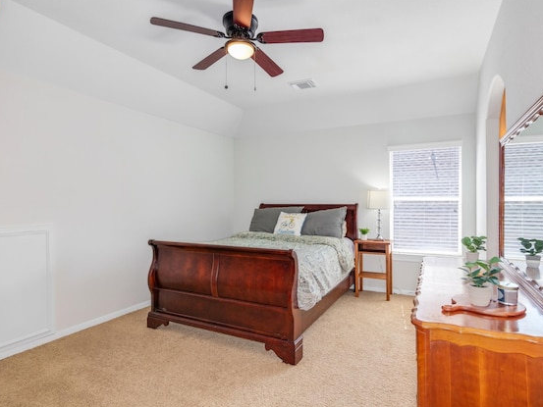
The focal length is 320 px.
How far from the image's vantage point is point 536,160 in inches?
59.1

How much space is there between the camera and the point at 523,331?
3.75 feet

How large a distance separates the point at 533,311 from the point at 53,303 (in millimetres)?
3578

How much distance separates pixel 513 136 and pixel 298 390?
6.92 feet

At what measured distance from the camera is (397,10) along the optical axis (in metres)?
2.28

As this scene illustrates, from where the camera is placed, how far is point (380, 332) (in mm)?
2947

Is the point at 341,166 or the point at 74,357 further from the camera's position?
the point at 341,166

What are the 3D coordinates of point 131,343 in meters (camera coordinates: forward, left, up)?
(2.88, 1.23, -1.23)

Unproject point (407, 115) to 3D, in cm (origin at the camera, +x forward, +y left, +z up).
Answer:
(411, -180, 116)

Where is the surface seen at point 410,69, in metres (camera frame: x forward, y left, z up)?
(3.32, -1.48, 1.43)

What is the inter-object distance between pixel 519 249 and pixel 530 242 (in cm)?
19

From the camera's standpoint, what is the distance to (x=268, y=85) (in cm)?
389

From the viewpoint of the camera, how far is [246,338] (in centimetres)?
264

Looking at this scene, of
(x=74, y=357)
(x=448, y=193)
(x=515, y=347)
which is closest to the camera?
(x=515, y=347)

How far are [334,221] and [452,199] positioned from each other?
59.8 inches

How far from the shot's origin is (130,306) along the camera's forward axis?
3.73 metres

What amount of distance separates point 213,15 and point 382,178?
291 centimetres

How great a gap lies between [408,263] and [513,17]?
3017 mm

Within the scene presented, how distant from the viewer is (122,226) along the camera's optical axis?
366 centimetres

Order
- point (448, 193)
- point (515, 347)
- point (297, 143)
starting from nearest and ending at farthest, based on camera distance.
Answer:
point (515, 347), point (448, 193), point (297, 143)

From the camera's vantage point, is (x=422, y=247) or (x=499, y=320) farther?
(x=422, y=247)

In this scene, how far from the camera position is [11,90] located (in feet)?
9.05

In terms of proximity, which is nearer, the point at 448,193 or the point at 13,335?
the point at 13,335
